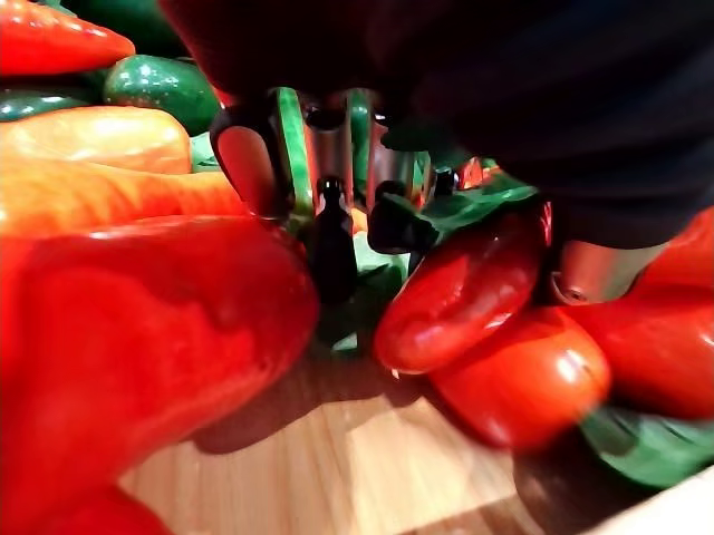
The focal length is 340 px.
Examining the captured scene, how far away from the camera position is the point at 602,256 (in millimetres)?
75

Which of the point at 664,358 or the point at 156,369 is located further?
the point at 664,358

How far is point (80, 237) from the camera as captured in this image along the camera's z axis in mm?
73

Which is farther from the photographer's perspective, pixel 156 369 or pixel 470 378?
pixel 470 378

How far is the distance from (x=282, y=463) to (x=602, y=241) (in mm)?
102

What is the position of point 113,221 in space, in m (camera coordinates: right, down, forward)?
(-0.072, -0.016, 0.096)

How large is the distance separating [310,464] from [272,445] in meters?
0.013

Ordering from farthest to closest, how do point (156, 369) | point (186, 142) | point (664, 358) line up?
point (186, 142) → point (664, 358) → point (156, 369)

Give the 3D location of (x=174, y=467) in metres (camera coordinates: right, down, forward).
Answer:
(-0.055, 0.055, 0.098)

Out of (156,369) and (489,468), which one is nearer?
(156,369)

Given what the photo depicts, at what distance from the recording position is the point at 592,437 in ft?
0.306

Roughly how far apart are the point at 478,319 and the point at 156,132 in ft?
0.514

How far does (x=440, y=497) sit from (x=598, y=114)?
0.099m

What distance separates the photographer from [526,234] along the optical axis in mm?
98

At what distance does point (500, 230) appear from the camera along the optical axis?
100 mm

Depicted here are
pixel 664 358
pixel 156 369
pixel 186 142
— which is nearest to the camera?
pixel 156 369

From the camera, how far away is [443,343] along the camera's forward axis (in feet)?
0.306

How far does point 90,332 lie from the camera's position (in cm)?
6.5

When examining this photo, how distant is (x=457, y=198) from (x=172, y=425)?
0.102m

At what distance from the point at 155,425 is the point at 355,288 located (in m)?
0.080

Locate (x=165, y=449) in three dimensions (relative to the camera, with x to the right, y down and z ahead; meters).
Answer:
(-0.059, 0.051, 0.100)

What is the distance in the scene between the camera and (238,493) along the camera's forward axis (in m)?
0.095

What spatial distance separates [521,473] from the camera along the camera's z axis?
10.0 centimetres
